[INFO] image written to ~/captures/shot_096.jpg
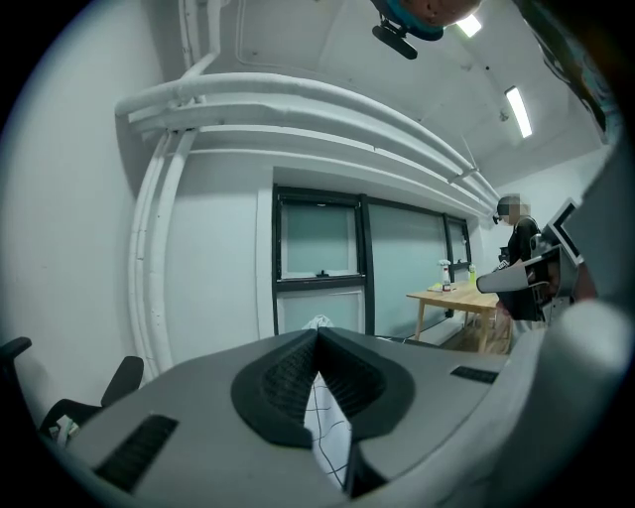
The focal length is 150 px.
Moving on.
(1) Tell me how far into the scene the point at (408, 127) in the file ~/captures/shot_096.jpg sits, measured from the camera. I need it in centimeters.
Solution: 76.9 centimeters
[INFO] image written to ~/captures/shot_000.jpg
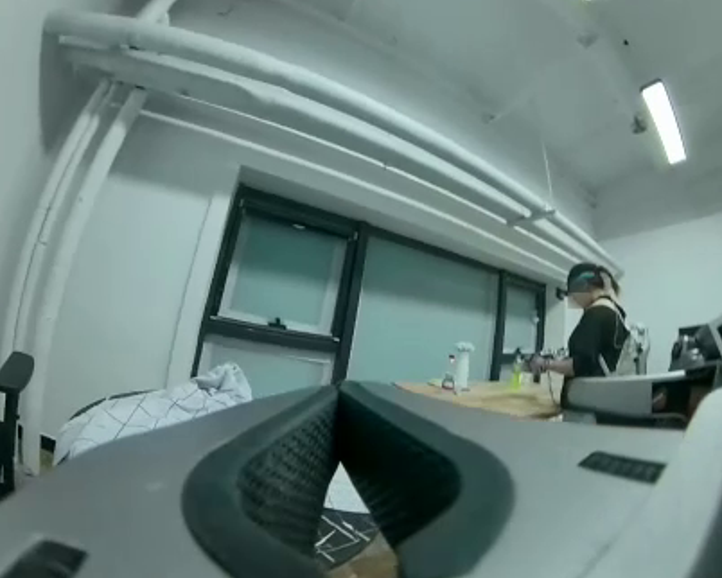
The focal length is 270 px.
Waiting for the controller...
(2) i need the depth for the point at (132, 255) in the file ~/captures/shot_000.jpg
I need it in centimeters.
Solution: 101.0 centimeters
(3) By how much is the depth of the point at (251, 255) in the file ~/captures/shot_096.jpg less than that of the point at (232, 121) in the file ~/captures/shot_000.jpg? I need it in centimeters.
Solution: 29.8 centimeters
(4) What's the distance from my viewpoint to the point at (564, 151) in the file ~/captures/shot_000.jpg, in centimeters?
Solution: 253.8 centimeters
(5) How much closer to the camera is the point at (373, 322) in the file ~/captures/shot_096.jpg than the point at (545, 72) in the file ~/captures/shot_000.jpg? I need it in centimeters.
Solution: 29.9 centimeters
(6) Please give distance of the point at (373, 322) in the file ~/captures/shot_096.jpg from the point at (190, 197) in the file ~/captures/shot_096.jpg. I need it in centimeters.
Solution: 185.0 centimeters
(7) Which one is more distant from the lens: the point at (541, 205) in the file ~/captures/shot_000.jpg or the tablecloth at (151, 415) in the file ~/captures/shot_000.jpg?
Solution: The point at (541, 205) in the file ~/captures/shot_000.jpg
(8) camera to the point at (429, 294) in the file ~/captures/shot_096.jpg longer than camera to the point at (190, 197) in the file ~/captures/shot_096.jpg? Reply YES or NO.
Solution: YES
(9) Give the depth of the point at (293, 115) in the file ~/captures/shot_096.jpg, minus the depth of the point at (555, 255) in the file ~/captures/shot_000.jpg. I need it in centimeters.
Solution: -193.2 centimeters
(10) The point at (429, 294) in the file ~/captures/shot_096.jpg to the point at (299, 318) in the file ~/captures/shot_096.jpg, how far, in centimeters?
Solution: 115.0 centimeters
